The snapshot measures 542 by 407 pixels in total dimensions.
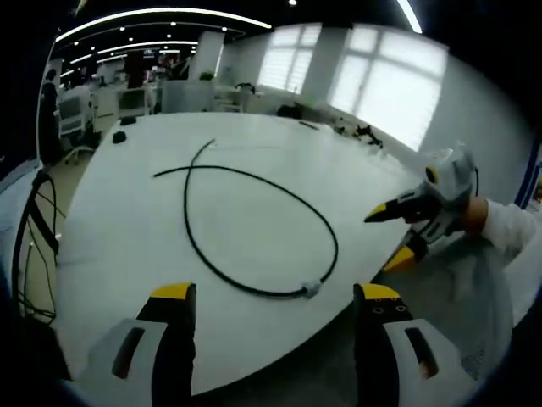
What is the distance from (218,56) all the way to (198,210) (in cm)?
563.2

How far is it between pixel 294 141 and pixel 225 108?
6.054ft

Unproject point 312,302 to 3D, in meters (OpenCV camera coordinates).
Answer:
(0.060, 0.150, 0.245)

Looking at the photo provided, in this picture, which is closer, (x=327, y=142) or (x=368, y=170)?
(x=368, y=170)

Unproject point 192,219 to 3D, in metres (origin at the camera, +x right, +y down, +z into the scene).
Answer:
(-0.152, 0.026, 0.312)

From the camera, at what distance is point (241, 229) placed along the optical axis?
12.92 inches

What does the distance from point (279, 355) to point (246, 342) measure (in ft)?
0.152

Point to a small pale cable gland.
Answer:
(312, 288)

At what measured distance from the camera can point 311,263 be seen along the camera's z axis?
0.305 metres

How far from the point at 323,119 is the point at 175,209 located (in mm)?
2535

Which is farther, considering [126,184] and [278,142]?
[278,142]

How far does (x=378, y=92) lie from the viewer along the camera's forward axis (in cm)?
180.5

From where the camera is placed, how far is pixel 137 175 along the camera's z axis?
1.183 ft

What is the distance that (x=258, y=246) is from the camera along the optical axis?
307 millimetres

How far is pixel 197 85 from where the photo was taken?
1.058 metres

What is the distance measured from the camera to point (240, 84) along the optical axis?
9.268 ft

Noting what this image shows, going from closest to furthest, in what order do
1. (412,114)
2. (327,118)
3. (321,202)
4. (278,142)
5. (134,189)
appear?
(134,189)
(321,202)
(278,142)
(412,114)
(327,118)

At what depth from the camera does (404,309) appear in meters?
0.065
